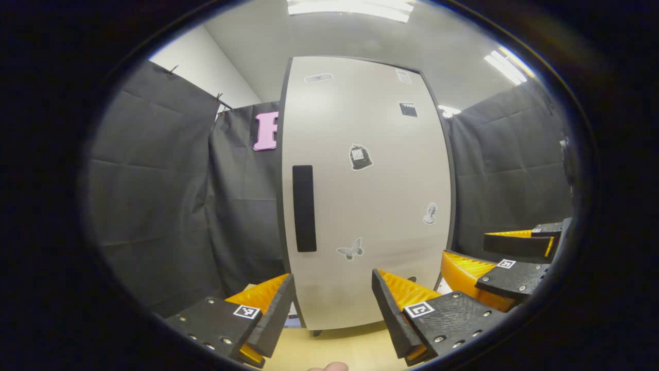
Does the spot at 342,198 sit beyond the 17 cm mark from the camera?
Yes
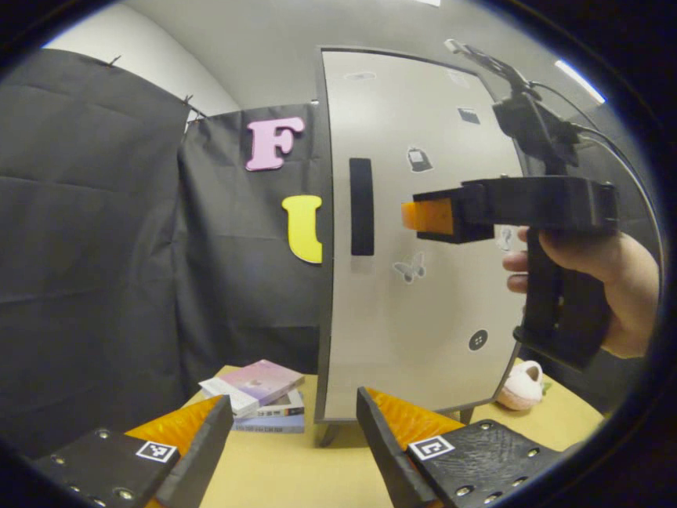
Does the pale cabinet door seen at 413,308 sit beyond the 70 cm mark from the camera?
No
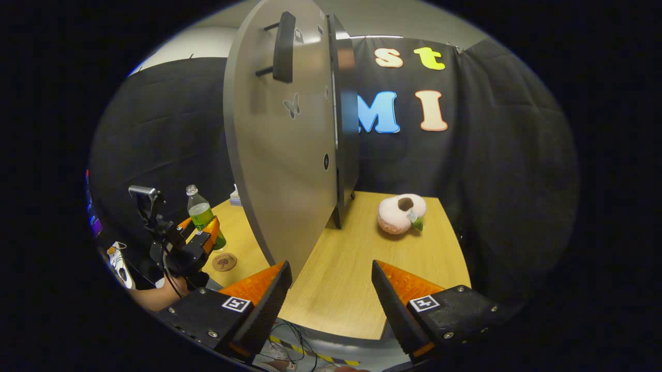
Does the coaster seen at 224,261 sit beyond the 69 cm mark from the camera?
No
